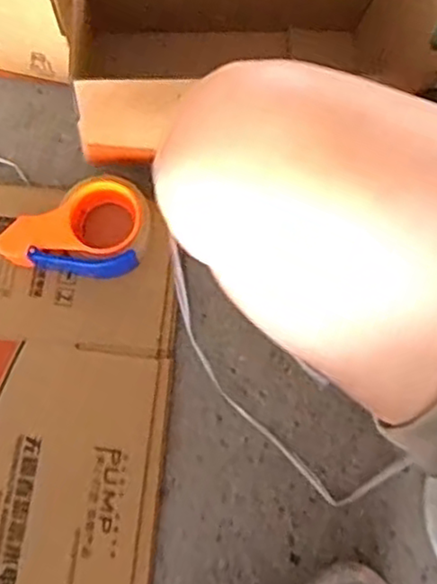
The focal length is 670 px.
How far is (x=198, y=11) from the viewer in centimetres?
74.9

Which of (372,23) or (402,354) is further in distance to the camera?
(372,23)

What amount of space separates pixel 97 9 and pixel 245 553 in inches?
23.66

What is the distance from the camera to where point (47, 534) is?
2.354 feet

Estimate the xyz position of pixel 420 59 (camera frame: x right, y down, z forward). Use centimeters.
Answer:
(25.0, -28.8, 79.7)

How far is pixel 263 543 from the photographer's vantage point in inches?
29.78

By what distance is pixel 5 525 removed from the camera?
715 millimetres

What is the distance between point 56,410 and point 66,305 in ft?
0.351

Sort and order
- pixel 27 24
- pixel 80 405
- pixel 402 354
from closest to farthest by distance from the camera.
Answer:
1. pixel 402 354
2. pixel 27 24
3. pixel 80 405

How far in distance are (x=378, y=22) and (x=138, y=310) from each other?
1.473ft

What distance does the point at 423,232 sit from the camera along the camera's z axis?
1.040ft

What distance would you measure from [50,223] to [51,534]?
0.301m

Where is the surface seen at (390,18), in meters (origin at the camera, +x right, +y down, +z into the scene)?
(0.212, -0.334, 0.775)

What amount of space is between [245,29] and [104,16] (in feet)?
0.576

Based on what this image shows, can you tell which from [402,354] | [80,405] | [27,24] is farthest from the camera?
[80,405]

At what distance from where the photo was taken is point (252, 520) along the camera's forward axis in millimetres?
761

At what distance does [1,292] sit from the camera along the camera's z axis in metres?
0.752

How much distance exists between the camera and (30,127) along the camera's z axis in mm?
792

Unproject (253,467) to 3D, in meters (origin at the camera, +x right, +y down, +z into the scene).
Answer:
(0.033, 0.171, 0.767)

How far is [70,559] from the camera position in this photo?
712mm

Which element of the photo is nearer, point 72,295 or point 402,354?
point 402,354

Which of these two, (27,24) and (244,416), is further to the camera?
(244,416)

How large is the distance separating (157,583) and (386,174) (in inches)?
22.43
